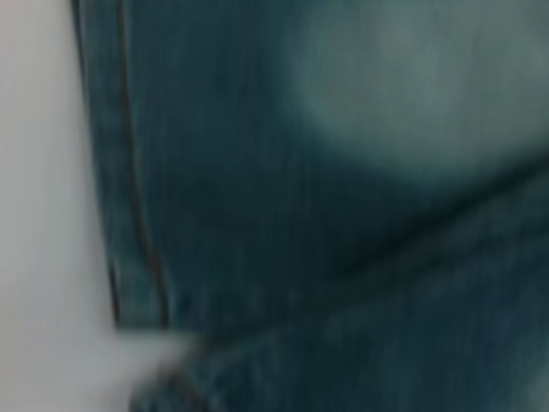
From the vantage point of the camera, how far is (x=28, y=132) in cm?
27.7

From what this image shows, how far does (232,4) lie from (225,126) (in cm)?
5.6

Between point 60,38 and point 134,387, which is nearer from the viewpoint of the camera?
point 134,387

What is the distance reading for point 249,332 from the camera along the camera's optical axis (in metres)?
0.253

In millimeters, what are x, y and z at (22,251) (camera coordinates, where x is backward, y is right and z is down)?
(-259, -89, 16)

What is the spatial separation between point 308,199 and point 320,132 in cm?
2.8

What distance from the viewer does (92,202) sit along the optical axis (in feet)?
0.879

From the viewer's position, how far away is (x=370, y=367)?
0.248 m

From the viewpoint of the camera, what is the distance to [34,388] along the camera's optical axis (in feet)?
0.788

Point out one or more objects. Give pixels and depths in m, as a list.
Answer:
- shorts [375, 235]: 0.269 m
- leg hem [125, 173]: 0.272 m

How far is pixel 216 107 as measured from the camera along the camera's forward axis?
0.936 feet

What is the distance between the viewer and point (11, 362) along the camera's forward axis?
24.3 centimetres

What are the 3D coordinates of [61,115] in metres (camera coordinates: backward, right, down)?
(-0.281, -0.081, -0.035)

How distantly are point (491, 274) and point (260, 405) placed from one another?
92mm

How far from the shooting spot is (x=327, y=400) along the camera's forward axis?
0.795 feet

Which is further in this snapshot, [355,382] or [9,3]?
[9,3]

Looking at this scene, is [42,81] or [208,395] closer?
[208,395]

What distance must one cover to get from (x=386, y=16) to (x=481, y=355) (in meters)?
0.140
